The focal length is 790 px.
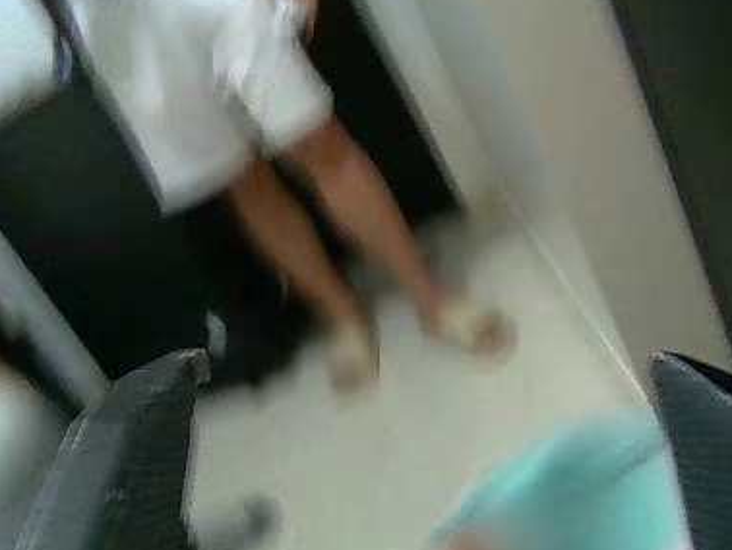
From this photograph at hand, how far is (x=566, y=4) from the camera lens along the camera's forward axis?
0.916 m

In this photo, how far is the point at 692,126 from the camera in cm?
87.8

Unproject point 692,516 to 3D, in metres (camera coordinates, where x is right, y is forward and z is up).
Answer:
(0.042, 0.100, -0.031)

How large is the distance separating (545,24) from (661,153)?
21.6 cm

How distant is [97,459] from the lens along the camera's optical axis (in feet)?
0.260

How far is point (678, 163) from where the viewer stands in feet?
3.055

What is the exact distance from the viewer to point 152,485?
0.084 meters

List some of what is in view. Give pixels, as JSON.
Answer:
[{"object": "pillow", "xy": [562, 518]}, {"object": "person", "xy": [206, 51]}]

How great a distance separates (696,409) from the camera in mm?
98

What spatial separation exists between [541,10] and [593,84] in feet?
0.358

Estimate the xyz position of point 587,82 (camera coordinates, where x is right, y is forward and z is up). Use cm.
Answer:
(26.7, 94.3, 23.2)

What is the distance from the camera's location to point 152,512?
0.271 ft

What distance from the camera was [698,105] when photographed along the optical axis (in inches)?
33.95
